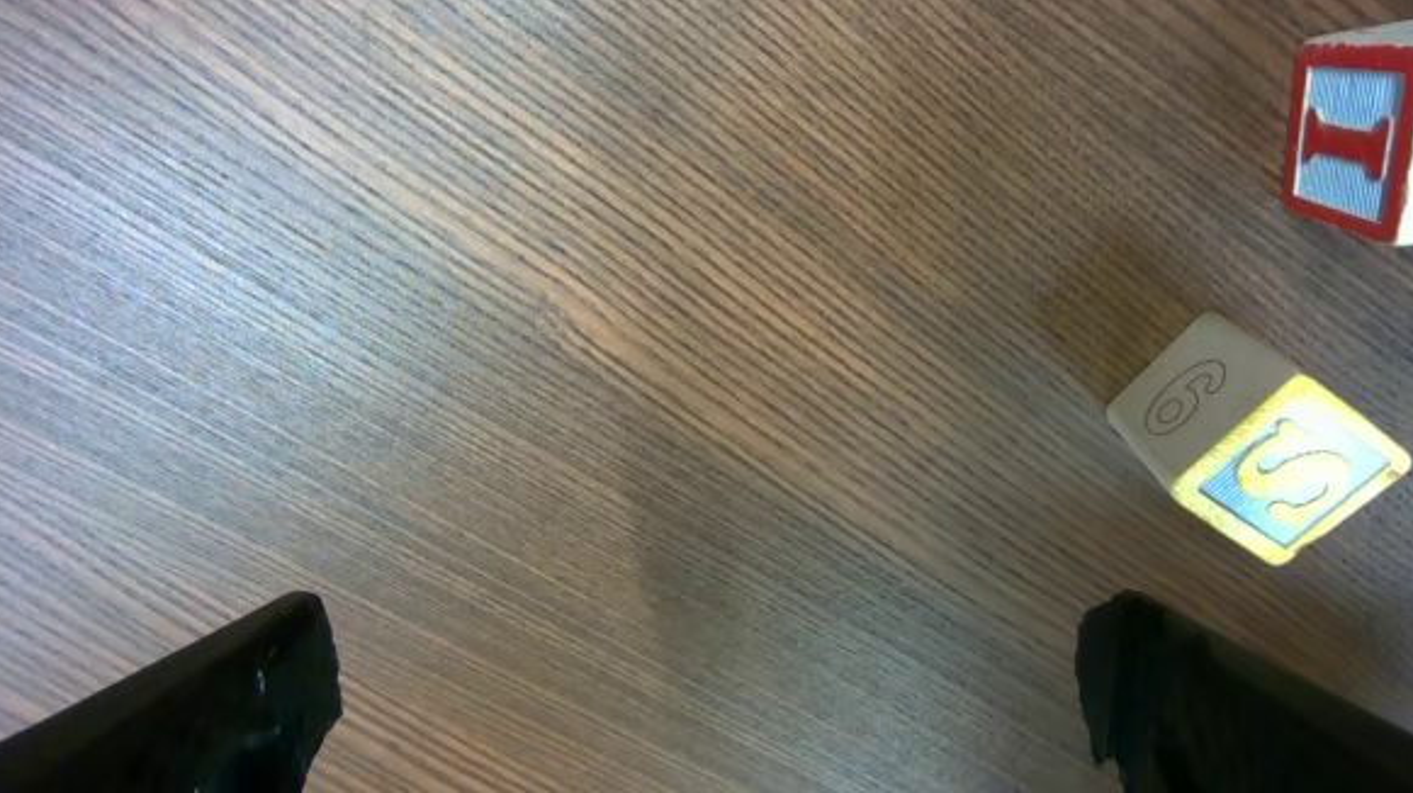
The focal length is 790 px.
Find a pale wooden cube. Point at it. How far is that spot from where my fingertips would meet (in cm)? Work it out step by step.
Where the fingertips would meet: at (713, 636), depth ≈ 9.5 cm
Pale wooden cube: at (1263, 453), depth ≈ 13.5 cm
Forward = object depth - fingertip depth = 13.5 - 9.5 = 4.0 cm
Right of the fingertips ≈ 9.4 cm
Down from the fingertips ≈ -1.7 cm
Distance = sqrt(forward^2 + right^2 + down^2) = sqrt(4.0^2 + 9.4^2 + (-1.7)^2) = 10.4 cm
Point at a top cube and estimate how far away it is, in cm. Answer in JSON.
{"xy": [1392, 127], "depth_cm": 11.7}
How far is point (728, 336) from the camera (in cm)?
16.7
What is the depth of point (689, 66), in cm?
14.6
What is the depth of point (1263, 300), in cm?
15.6
